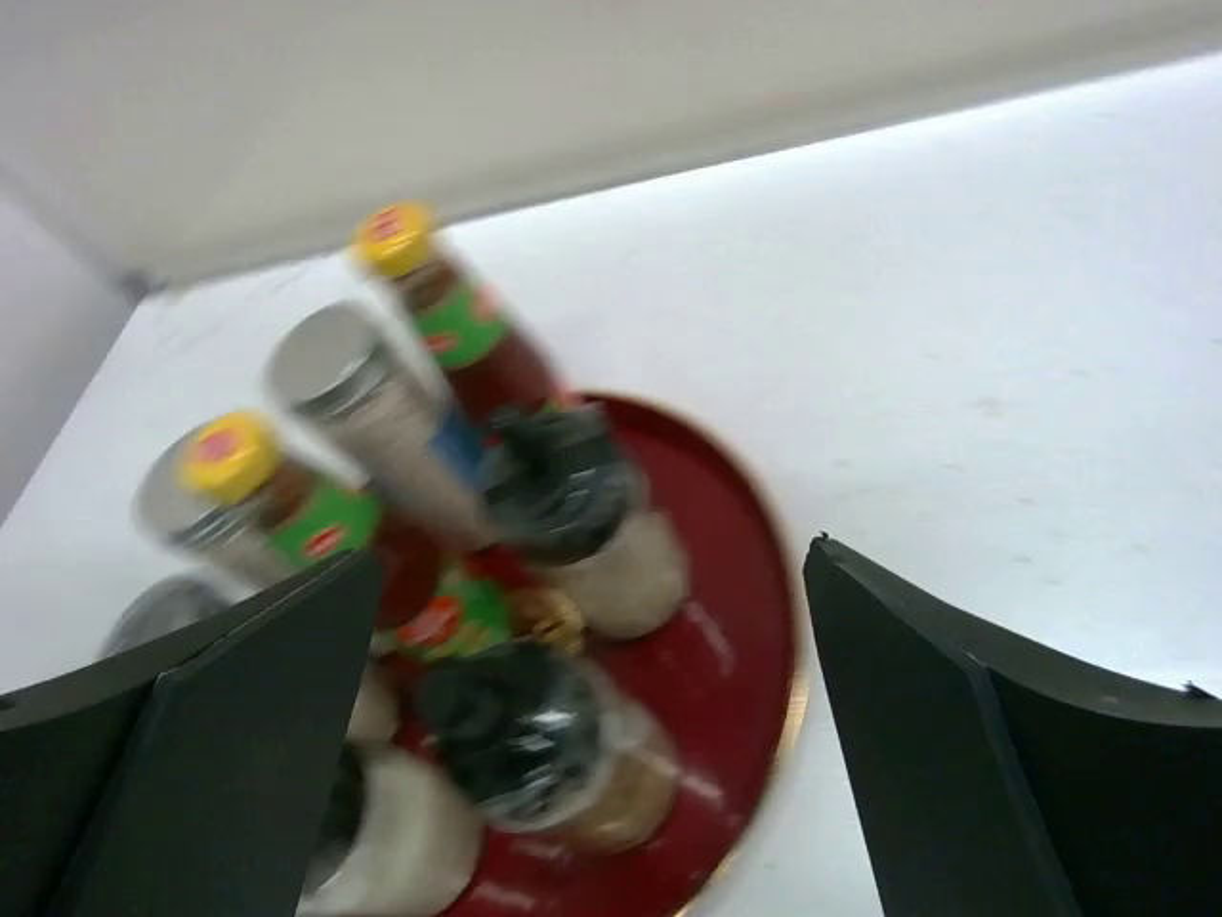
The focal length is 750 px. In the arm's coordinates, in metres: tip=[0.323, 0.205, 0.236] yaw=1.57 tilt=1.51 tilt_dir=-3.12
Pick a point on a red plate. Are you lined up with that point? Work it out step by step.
Red plate: pixel (715, 673)
Spot straight below the gripper: (778, 793)
Offset right in the image ≈ -0.023 m
Offset up in the image ≈ 0.055 m
Image right, in the arm's axes = (cos(yaw), sin(yaw)) = (cos(1.57), sin(1.57)) = (0.001, 1.000)
Image up, in the arm's axes = (-sin(yaw), cos(yaw)) = (-1.000, 0.001)
Move = offset right × image right + offset up × image up = -0.023 × (0.001, 1.000) + 0.055 × (-1.000, 0.001) = (-0.055, -0.023) m
New position = tip + move = (0.323, 0.205) + (-0.055, -0.023) = (0.268, 0.182) m
Distance to move = √((-0.055)² + (-0.023)²) = 0.060 m
Lined up (within 0.02 m)? 0.060 ≥ 0.02, so no
